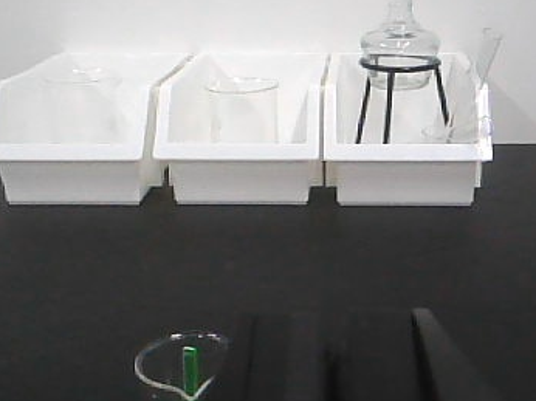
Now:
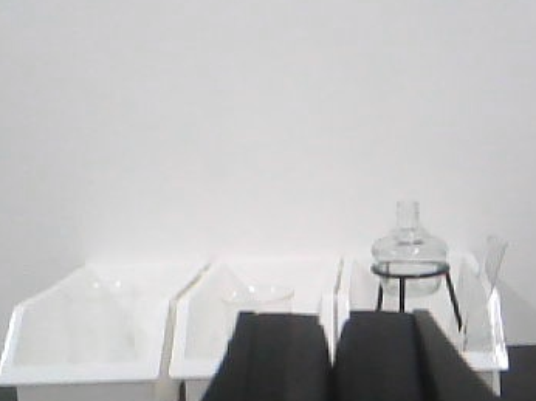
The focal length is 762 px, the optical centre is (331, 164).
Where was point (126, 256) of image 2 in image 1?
[105, 42]
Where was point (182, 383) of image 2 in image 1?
[165, 166]
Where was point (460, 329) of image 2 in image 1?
[447, 123]
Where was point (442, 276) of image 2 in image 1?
[432, 71]
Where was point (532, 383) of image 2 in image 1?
[514, 178]
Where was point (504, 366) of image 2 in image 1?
[487, 157]
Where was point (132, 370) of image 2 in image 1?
[115, 152]
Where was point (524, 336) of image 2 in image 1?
[509, 136]
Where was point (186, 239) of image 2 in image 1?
[168, 26]
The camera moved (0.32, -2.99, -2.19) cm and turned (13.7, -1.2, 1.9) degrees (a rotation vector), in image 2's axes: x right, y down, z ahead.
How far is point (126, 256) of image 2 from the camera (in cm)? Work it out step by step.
In image 1: (105, 42)
Lens distortion: small
Corrected for the turn = (105, 42) rotated by (-13.7, 1.2, -1.9) degrees = (123, 233)
Shift in y = 233 - 256 = -23 px
Pixels from centre = 233 - 164 = 69 px
Depth = (focal length * move down - pixels from centre * move ahead) / shift = (762 * (-2.99) - 69 * (-2.19)) / (-23) = (-2278.38 - (-151.11)) / (-23) = -2127.27 / (-23) = 92.5 cm
